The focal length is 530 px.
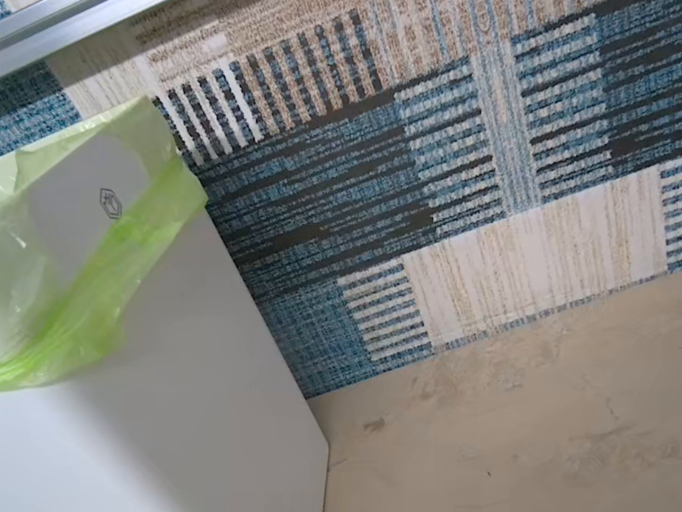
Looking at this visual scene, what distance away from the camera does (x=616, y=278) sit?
52.4 cm

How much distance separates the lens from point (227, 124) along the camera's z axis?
490 mm

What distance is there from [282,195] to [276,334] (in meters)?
0.145

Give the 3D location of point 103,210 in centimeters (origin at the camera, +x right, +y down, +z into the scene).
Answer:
(-11.8, -1.9, 29.2)

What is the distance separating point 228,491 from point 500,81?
1.200 ft

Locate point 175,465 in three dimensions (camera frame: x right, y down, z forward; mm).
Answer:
(-83, 101, 275)

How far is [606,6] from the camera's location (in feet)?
1.410

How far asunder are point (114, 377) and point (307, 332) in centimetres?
33.0

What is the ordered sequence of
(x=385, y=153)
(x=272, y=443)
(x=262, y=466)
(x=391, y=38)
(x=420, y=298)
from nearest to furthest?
(x=262, y=466), (x=272, y=443), (x=391, y=38), (x=385, y=153), (x=420, y=298)

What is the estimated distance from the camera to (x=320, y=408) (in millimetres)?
557

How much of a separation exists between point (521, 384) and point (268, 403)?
23.0cm

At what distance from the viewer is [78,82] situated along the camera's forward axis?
479mm

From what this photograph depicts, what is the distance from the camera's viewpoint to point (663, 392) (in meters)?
0.395

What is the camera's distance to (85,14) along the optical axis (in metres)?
0.423

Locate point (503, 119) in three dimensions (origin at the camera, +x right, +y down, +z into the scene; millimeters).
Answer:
(145, -110, 472)

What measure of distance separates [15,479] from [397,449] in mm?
302

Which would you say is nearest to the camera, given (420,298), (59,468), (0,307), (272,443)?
(0,307)

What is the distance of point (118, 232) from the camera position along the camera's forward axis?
29.0cm

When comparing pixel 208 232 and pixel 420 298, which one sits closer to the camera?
pixel 208 232

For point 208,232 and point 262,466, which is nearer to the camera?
point 262,466

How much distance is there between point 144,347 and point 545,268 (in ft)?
1.294

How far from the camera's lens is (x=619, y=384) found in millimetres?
418

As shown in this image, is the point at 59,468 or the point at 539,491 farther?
the point at 539,491
